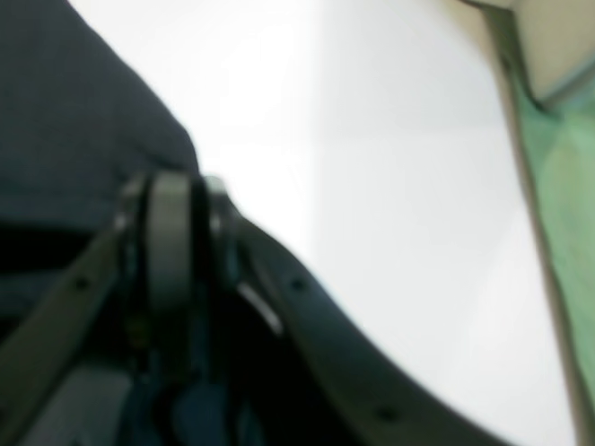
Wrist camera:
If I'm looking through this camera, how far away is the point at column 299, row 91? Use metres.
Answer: Looks like 0.322 metres.
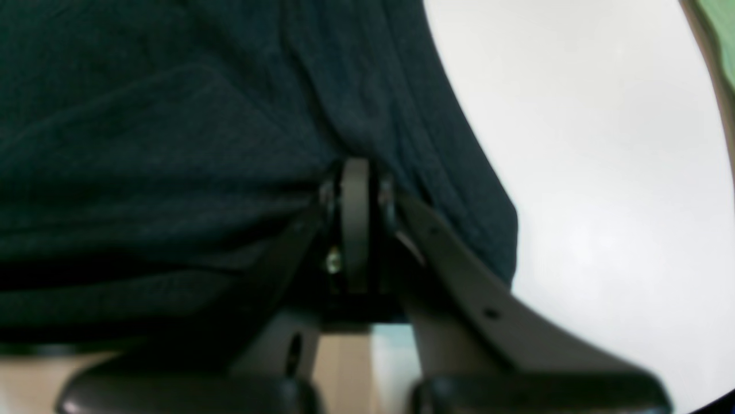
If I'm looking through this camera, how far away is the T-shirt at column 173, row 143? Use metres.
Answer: Looks like 0.122 metres.
